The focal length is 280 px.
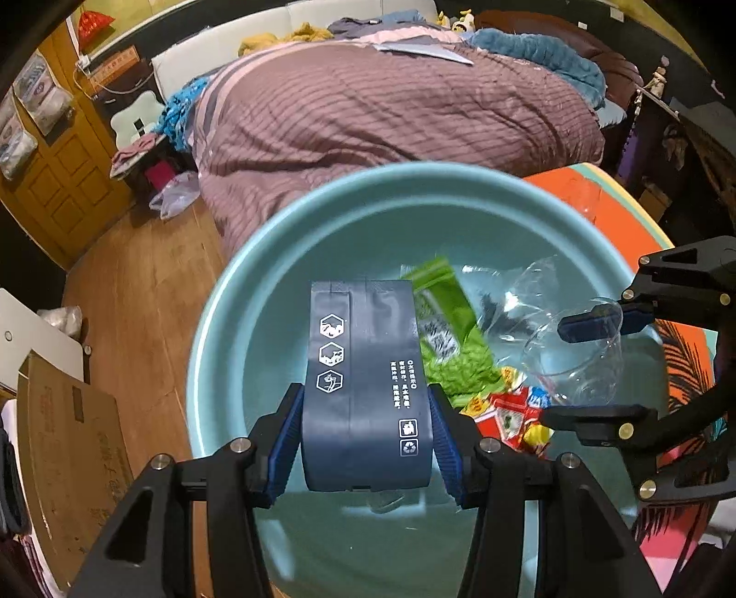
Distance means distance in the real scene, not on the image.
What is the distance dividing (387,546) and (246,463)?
4.52 inches

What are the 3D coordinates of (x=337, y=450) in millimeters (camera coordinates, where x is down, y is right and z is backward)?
(49, -10, -96)

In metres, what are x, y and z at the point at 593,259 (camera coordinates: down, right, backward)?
(-0.039, 0.153, -0.138)

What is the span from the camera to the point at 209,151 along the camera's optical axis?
0.430 metres

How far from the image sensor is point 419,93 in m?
0.395

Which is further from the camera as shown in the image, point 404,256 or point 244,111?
point 244,111

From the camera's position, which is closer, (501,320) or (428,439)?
(428,439)

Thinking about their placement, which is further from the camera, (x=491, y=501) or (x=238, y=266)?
(x=238, y=266)

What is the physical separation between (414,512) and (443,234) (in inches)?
7.76

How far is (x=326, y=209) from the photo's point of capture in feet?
0.557

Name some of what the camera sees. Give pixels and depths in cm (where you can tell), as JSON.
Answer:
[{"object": "bed", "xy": [391, 106], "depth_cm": 38.6}, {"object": "cardboard box", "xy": [69, 451]}, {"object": "dark blue pouch", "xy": [365, 391], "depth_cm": 10.8}, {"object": "pale blue basin", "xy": [221, 322], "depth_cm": 13.6}, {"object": "wooden floor", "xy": [137, 257], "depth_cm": 114.4}]

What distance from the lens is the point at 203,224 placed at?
3.734ft

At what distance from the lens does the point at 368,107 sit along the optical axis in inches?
14.72

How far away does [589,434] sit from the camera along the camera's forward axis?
0.085 metres

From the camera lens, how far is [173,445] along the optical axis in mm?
703

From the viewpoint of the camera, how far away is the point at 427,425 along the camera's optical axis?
0.325 feet

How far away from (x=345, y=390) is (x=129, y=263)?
1.665 meters

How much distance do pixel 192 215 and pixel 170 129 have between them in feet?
1.610
